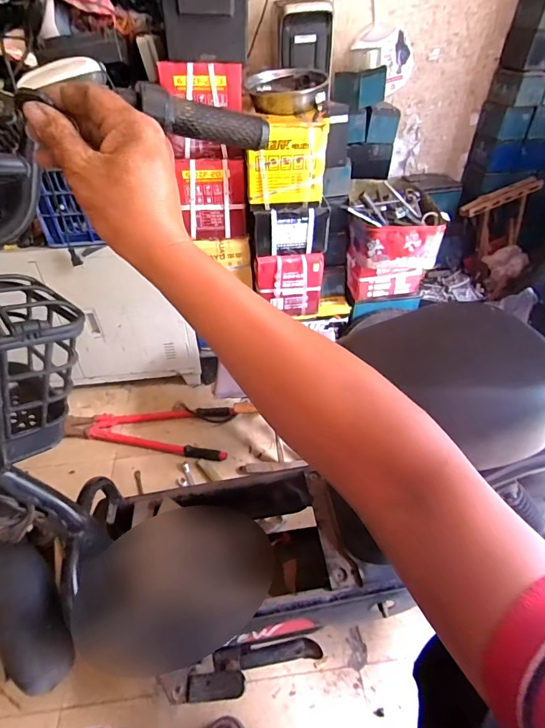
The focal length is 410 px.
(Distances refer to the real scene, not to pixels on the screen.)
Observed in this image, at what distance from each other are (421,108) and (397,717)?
175.9 cm

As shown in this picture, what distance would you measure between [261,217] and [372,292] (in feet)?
1.421

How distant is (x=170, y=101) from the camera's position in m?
0.389

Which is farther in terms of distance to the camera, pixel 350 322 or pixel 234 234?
pixel 350 322

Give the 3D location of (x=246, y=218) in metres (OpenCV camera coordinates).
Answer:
(-0.072, -0.399, 1.119)

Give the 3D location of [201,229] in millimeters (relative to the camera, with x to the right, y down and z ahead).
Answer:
(-197, -373, 1127)

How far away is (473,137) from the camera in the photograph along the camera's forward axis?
1.558m

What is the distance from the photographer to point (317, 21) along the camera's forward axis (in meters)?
1.086

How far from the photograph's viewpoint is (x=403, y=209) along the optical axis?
1239 millimetres

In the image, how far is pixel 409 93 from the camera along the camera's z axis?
142.1 cm

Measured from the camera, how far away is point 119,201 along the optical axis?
0.925 feet

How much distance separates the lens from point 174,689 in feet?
2.191

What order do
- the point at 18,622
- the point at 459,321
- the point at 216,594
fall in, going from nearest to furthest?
1. the point at 459,321
2. the point at 18,622
3. the point at 216,594

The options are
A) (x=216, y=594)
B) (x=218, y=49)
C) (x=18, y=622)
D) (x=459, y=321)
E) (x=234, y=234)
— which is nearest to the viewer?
(x=459, y=321)

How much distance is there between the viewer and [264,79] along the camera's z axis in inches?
42.50

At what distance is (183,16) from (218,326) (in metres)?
0.924

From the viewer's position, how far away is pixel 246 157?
100.6cm

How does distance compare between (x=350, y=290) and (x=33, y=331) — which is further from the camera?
(x=350, y=290)

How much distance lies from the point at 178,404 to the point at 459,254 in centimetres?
127.1

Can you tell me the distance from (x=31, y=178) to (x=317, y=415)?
14.19 inches

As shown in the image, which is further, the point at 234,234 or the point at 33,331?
the point at 234,234

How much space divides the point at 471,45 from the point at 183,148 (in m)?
1.059

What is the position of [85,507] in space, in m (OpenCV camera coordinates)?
(-0.298, 0.228, 0.648)
